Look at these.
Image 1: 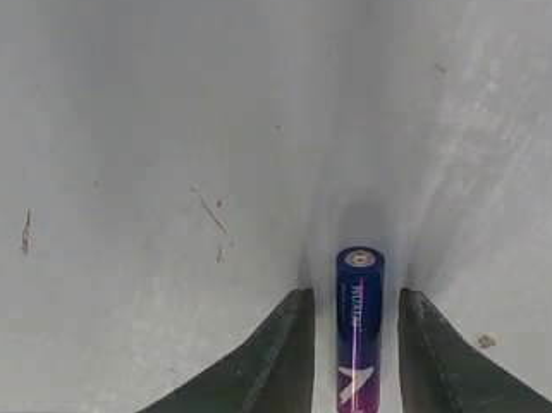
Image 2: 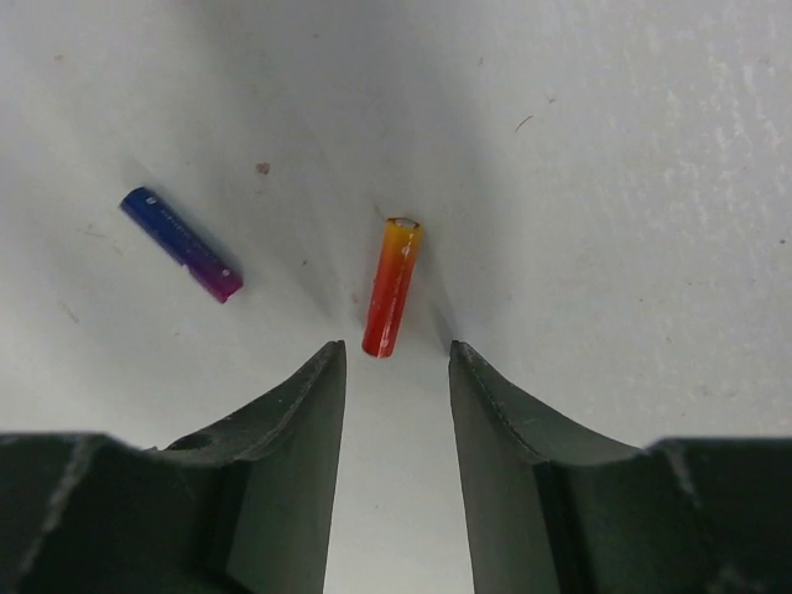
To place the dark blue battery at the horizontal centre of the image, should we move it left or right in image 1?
left
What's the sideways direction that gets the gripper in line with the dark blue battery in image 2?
left
